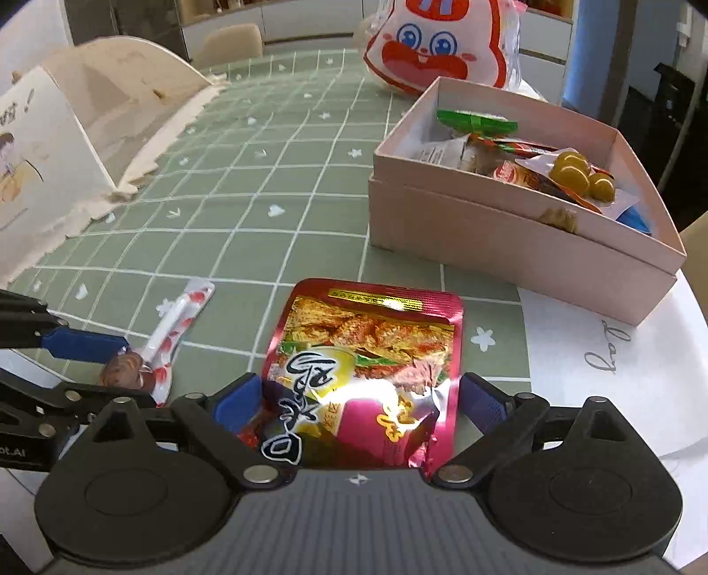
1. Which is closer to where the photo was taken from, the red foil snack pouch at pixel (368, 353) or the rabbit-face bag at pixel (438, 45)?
red foil snack pouch
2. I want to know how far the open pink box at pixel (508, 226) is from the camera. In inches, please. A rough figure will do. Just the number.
6
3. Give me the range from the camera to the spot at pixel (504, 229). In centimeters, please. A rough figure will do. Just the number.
16
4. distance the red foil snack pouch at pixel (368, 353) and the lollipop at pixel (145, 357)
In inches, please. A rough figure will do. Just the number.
5
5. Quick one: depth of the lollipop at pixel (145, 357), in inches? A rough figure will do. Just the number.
6
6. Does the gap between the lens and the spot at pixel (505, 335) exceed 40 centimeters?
no
